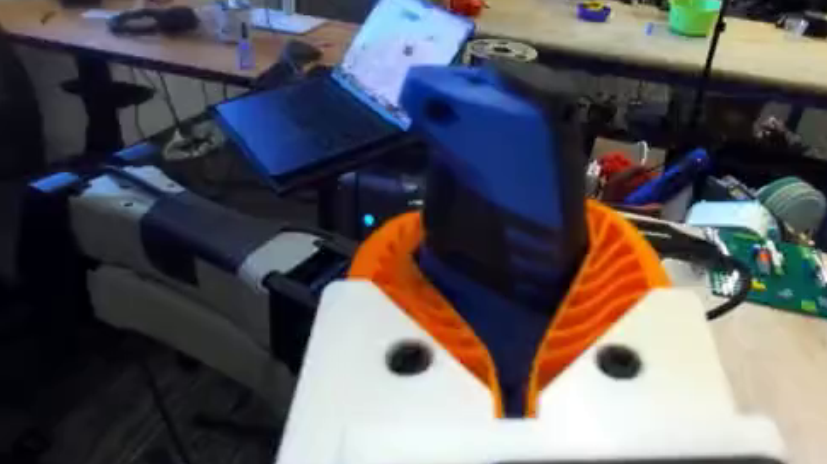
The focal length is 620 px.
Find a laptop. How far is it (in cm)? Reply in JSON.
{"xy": [307, 127], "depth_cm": 105.2}
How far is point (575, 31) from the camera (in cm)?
234.9
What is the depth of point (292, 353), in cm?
37.9
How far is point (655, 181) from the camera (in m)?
1.115
